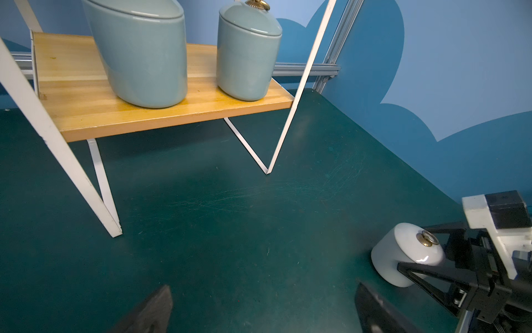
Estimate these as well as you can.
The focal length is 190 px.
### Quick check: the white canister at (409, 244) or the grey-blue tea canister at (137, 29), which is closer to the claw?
grey-blue tea canister

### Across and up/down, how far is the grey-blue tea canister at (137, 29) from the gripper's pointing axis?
left 9.6 cm, up 12.1 cm

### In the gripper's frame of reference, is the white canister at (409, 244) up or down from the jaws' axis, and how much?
down 11.6 cm

